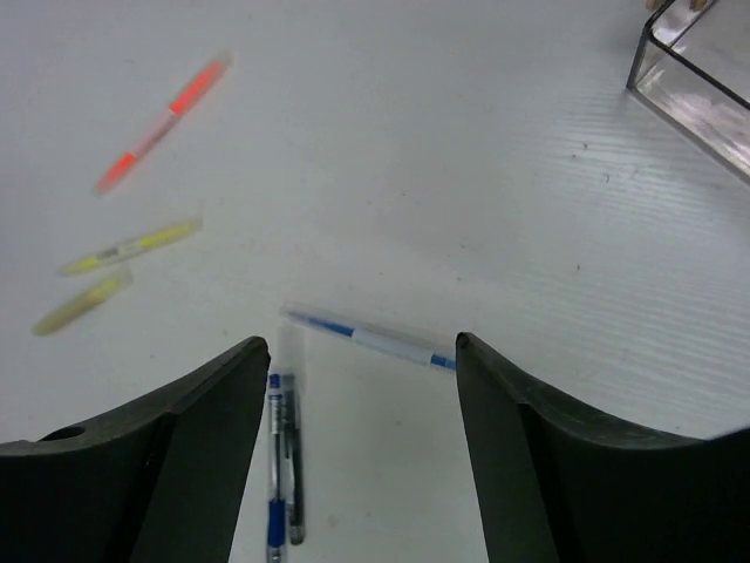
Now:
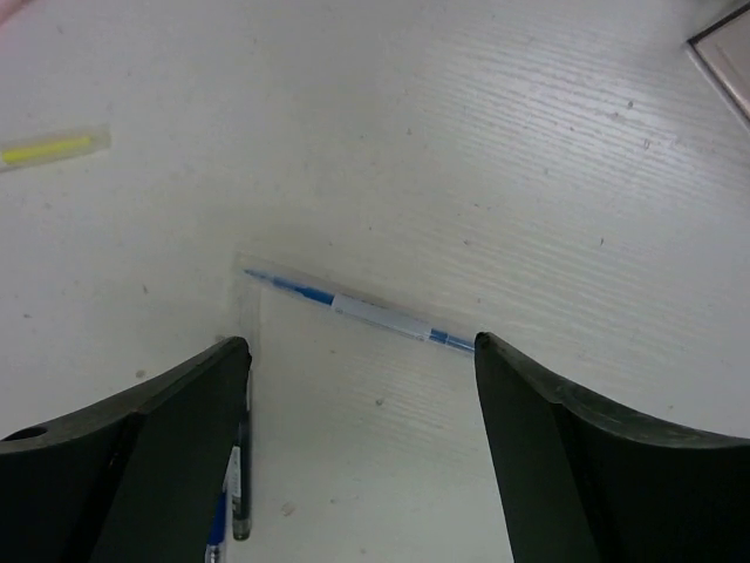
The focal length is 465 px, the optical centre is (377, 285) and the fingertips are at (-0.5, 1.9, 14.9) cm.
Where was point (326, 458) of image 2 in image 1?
[360, 473]
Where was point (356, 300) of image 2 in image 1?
[372, 333]
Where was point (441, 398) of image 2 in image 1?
[446, 416]
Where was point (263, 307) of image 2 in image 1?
[306, 344]
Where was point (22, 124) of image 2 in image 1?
[152, 220]
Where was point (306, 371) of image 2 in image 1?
[339, 395]
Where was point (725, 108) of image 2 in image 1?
[677, 137]
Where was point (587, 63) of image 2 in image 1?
[542, 119]
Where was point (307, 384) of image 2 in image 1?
[341, 407]
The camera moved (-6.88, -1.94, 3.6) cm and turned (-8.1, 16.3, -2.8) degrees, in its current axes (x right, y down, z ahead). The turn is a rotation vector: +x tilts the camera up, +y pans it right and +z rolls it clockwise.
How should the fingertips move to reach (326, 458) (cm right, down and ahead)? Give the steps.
In image 1: (360, 473)
Lens distortion: small
Without the rotation = (360, 473) rotated by (8.1, -16.3, 2.8) degrees = (218, 403)
Disparity in x = 218 − 326 = -108 px
Pixels from centre = 218 − 377 = -159 px
Depth = (focal length × move right − pixels from centre × move ahead) ÷ disparity = (465 × (-6.88) − (-159) × 3.6) ÷ (-108) = (-3199.2 − (-572.4)) ÷ (-108) = -2626.8 ÷ (-108) = 24.3 cm
Right of the camera = (x − centre x) × depth ÷ focal length = (326 − 377) × 24.3 ÷ 465 = -2.7 cm
Down from the camera = (y − centre y) × depth ÷ focal length = (458 − 285) × 24.3 ÷ 465 = 9.0 cm
Offset = (right, down, depth) − fingertips = (-2.7, 9.0, 24.3) − (-0.5, 1.9, 14.9) = (-2.2, 7.1, 9.4) cm
Would closing now pinch that exact spot? no
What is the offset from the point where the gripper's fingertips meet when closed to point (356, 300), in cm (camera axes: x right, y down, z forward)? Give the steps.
In image 1: (372, 333)
Lens distortion: small
Without the rotation = (372, 333) rotated by (8.1, -16.3, 2.8) degrees = (235, 264)
Disparity in x = 235 − 356 = -121 px
Pixels from centre = 235 − 377 = -142 px
Depth = (focal length × move right − pixels from centre × move ahead) ÷ disparity = (465 × (-6.88) − (-142) × 3.6) ÷ (-121) = (-3199.2 − (-511.2)) ÷ (-121) = -2688 ÷ (-121) = 22.2 cm
Right of the camera = (x − centre x) × depth ÷ focal length = (356 − 377) × 22.2 ÷ 465 = -1.0 cm
Down from the camera = (y − centre y) × depth ÷ focal length = (300 − 285) × 22.2 ÷ 465 = 0.7 cm
Offset = (right, down, depth) − fingertips = (-1.0, 0.7, 22.2) − (-0.5, 1.9, 14.9) = (-0.5, -1.2, 7.3) cm
Would closing now pinch that exact spot? no
